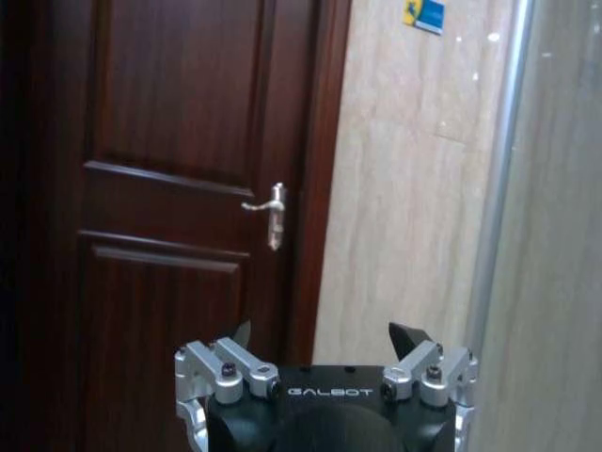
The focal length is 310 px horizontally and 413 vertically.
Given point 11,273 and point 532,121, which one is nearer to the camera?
point 11,273

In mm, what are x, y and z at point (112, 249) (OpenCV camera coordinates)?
(-518, 39, 810)

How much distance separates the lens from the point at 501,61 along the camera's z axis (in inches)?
35.61

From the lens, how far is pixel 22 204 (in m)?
0.750

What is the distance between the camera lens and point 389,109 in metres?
0.843

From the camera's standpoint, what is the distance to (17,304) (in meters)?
0.760

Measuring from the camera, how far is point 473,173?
0.909 meters

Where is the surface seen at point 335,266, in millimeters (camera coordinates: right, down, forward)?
(78, 74, 840)

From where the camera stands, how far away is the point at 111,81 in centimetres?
78.0

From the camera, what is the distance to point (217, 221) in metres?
0.861

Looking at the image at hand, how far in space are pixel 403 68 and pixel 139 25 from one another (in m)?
0.704

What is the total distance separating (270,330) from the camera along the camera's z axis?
0.918 metres

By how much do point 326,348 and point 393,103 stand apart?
54.2 cm

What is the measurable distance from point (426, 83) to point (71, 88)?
0.935 m

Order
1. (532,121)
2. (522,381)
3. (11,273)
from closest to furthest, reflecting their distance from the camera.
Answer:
(11,273), (532,121), (522,381)

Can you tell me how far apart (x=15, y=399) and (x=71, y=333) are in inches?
6.76

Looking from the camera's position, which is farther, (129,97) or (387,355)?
(387,355)

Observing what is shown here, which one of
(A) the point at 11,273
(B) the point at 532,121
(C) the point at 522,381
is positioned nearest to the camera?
(A) the point at 11,273

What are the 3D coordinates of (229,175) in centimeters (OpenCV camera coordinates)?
(-21.5, -11.4, 85.9)

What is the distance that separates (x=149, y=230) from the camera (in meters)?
0.825

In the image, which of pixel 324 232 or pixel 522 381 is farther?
pixel 522 381

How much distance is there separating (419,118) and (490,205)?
28.8cm

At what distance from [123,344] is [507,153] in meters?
1.155
